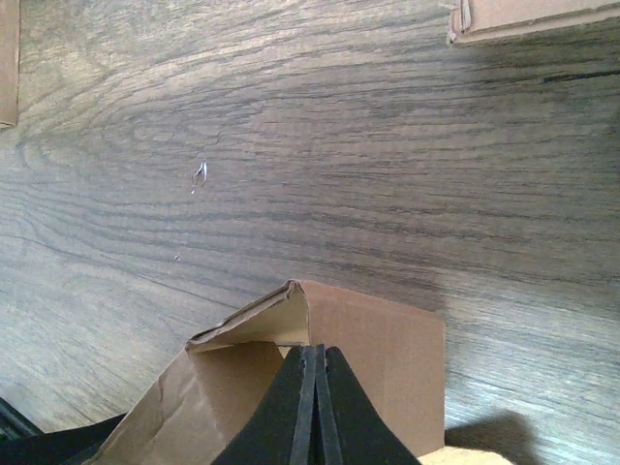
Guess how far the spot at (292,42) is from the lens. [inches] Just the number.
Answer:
8.2
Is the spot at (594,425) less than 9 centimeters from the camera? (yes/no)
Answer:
No.
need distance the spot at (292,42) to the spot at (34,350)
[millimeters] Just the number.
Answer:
393
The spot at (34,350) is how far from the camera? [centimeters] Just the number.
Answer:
38.2
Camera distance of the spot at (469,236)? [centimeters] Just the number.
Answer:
16.0
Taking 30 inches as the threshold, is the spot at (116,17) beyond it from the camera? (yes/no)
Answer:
No.
